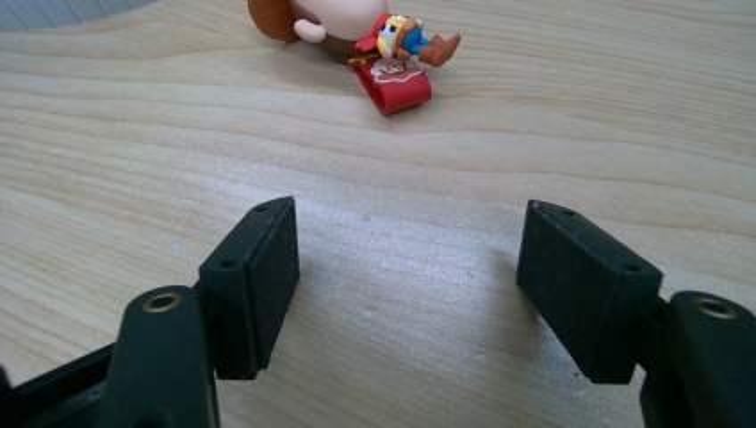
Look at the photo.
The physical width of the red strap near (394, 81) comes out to 0.02 m.
